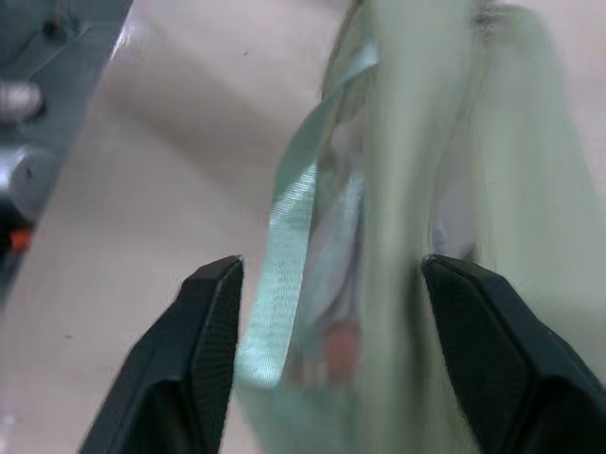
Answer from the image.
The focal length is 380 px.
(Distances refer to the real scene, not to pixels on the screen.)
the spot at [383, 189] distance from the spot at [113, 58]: 298 millimetres
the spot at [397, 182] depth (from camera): 99 millimetres
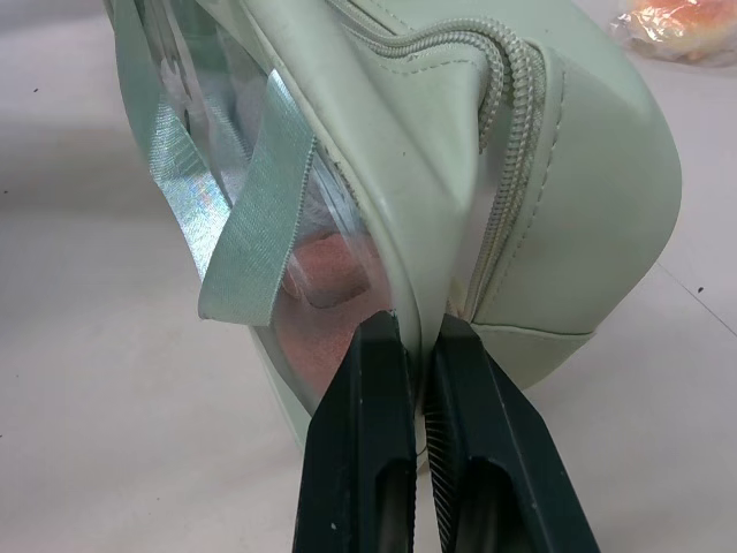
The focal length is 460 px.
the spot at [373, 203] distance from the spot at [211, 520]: 157 millimetres
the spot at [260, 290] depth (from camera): 126 millimetres
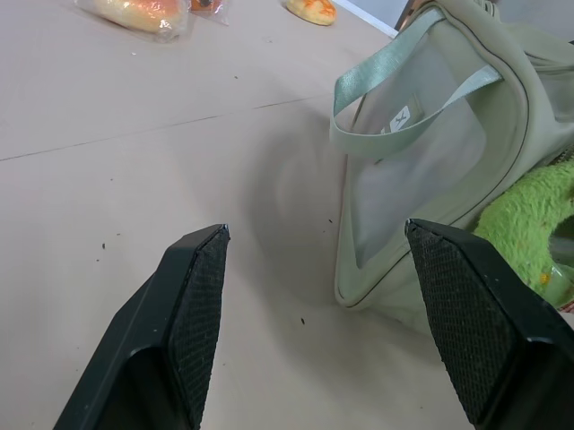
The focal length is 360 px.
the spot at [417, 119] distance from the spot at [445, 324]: 158 millimetres
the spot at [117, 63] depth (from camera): 323 millimetres
